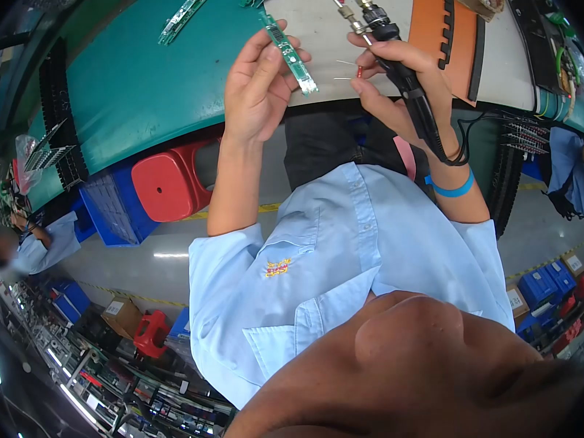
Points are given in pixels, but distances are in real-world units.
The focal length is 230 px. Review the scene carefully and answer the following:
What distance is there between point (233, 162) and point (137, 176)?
0.668 m

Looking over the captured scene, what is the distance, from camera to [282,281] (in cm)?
27.5

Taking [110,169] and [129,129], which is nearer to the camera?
[129,129]

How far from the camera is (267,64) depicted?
186 mm

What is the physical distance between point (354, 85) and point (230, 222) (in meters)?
0.271

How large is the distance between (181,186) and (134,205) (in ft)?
1.730

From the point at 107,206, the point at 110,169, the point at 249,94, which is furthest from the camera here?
the point at 107,206

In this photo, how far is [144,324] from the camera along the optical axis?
71.43 inches

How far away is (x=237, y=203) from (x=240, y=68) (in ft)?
0.642

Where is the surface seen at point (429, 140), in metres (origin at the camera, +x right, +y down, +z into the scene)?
(0.126, -0.071, 0.167)

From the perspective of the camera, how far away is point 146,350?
1592mm

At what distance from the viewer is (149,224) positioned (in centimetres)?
106.5

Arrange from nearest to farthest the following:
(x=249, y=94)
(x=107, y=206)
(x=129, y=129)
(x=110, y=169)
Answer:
(x=249, y=94)
(x=129, y=129)
(x=110, y=169)
(x=107, y=206)

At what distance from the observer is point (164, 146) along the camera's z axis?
788 millimetres

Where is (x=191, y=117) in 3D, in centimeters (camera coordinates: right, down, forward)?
(-15.3, -15.5, 29.5)

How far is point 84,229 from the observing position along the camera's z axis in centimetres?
103.2

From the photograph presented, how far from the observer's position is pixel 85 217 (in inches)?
37.91

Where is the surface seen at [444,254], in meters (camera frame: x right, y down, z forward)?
(0.202, 0.047, 0.244)

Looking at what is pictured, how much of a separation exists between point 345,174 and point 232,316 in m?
0.305

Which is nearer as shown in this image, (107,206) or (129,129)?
(129,129)

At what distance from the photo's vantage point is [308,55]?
0.185 meters

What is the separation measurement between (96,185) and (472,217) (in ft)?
4.730
